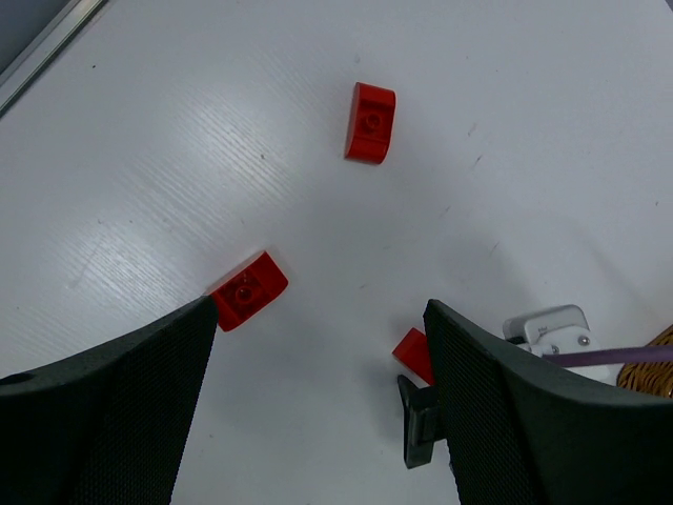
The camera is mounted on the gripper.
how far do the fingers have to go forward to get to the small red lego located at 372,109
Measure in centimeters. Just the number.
22.2
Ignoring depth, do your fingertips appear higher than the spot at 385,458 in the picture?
yes
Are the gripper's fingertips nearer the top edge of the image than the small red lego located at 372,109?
no
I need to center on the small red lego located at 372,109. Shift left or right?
right
